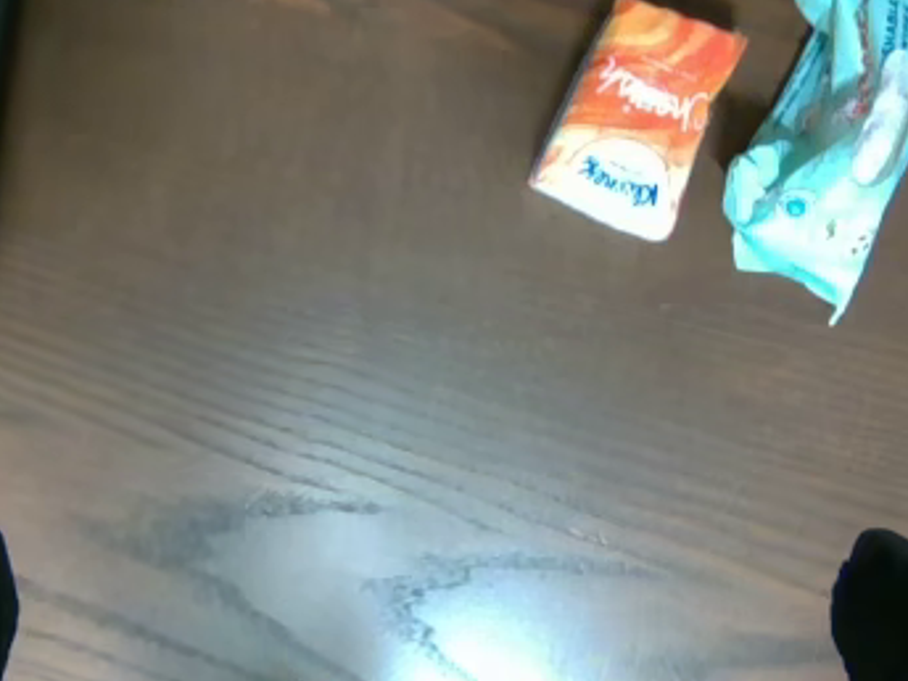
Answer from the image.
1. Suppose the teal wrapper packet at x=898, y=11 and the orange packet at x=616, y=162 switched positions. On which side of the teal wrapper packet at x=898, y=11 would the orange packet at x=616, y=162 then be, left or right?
Right.
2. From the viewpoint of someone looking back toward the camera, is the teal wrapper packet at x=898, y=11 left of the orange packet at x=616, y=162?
Yes.
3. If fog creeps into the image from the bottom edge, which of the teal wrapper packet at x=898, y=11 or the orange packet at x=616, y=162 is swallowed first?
The orange packet.
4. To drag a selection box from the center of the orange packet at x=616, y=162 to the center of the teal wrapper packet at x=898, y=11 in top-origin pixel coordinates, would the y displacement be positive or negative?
Negative.
